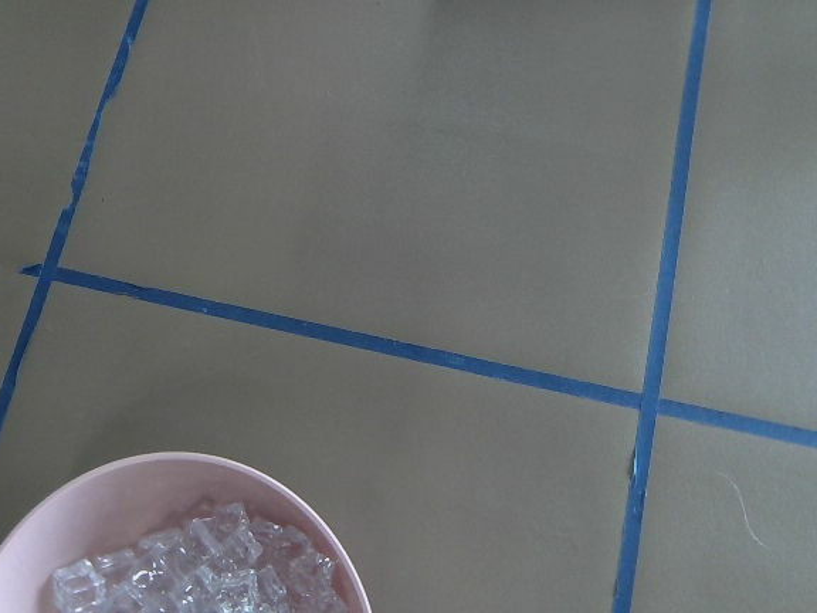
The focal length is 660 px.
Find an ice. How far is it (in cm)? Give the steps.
Location: (77, 583)
Endpoints: (55, 588), (104, 584)
Span in the image = √((104 − 55)² + (588 − 584)²) = 49 px
Actual span ≈ 2.6 cm
Depth = focal length × actual span ÷ span in the image = 660 × 2.6 ÷ 49 = 35.0 cm
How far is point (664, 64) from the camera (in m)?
0.46
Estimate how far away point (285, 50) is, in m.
0.47
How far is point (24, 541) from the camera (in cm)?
32.2
